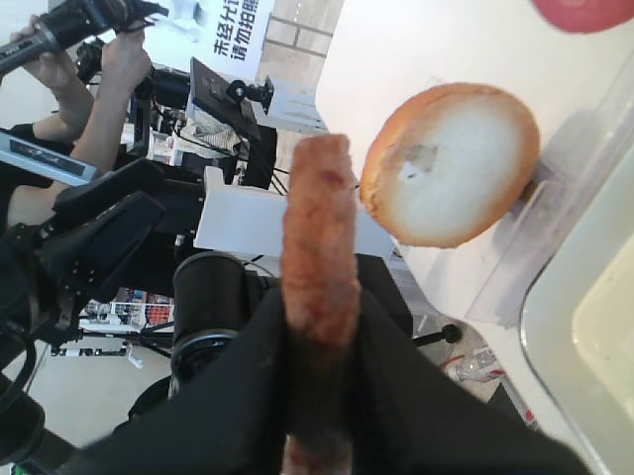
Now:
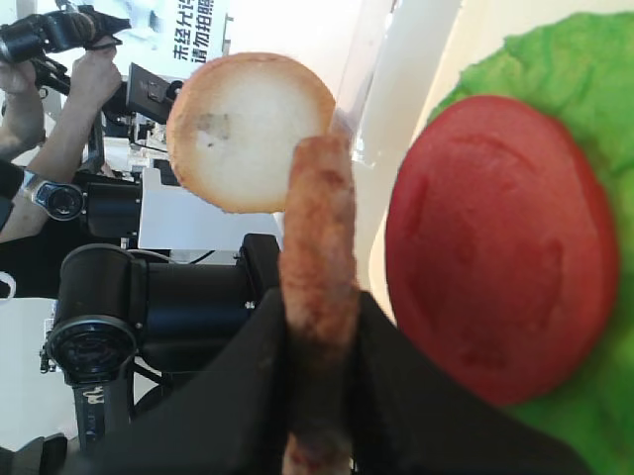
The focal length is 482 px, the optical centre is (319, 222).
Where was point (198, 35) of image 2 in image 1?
[240, 31]
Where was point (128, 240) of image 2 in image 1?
[183, 238]
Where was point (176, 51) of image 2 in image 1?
[217, 46]
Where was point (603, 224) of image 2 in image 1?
out of view
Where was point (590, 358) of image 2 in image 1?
out of view
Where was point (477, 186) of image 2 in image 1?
out of view
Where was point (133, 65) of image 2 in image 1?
[194, 61]
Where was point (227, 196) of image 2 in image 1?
[410, 228]
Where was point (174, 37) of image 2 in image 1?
[217, 31]
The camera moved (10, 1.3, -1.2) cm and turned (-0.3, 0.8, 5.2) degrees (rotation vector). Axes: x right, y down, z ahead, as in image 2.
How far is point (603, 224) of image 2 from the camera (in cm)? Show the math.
Match in image 1: out of view, so can't triangulate
Depth ≈ 10.4 cm
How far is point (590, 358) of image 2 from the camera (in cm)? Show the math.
Match in image 1: out of view, so can't triangulate
Depth ≈ 10.8 cm
